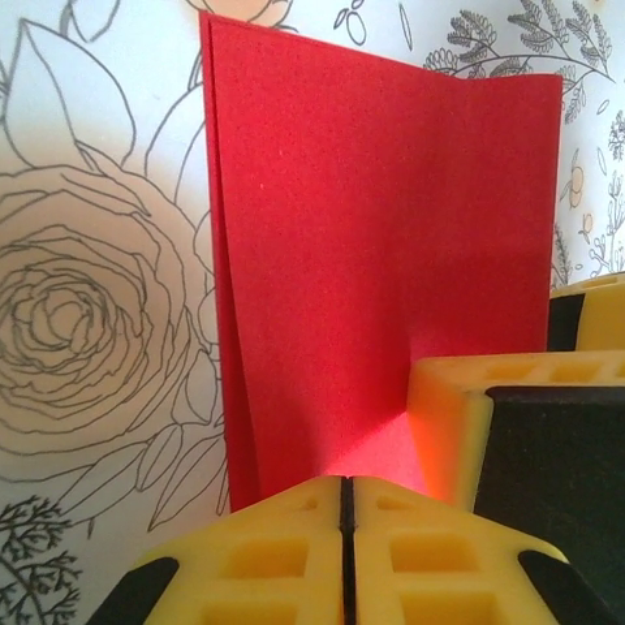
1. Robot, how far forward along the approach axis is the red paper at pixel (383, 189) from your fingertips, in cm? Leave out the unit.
3.2
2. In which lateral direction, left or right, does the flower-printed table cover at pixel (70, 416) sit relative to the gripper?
left
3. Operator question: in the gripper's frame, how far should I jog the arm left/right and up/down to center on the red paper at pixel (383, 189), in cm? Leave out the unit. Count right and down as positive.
[0.7, -5.0]
